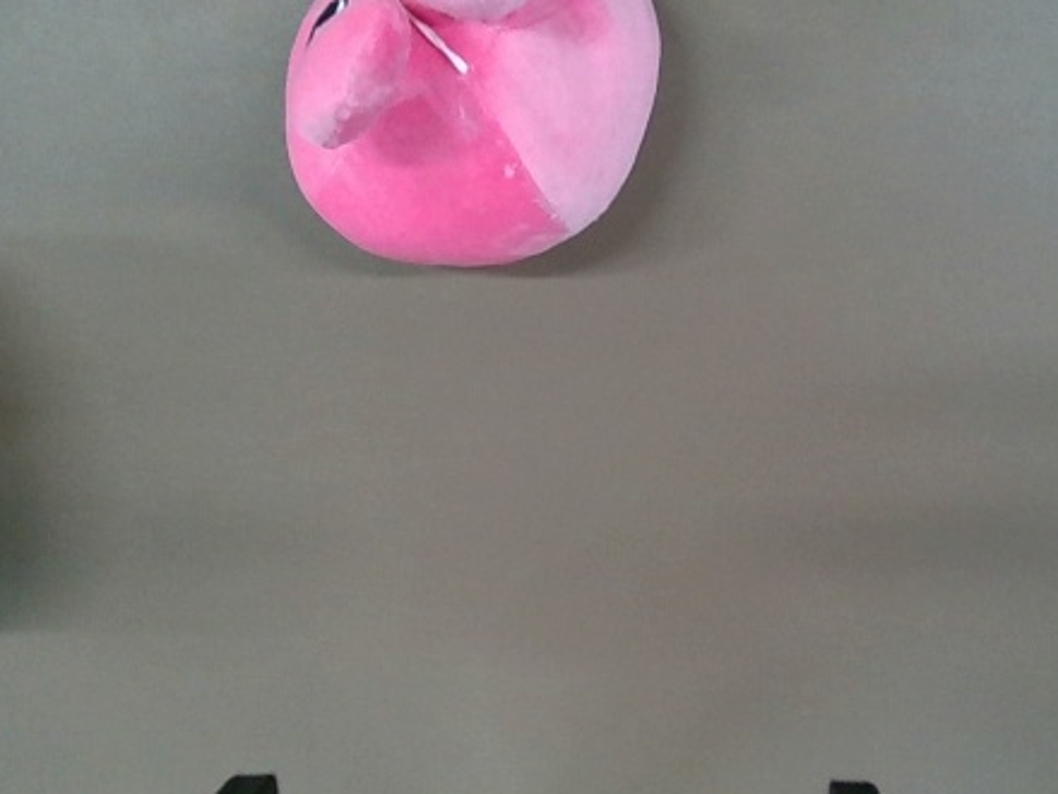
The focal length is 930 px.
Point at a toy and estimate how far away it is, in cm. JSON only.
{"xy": [477, 63], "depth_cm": 36.5}
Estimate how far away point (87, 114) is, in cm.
51.2
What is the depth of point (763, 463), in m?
0.581
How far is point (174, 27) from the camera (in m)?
0.498
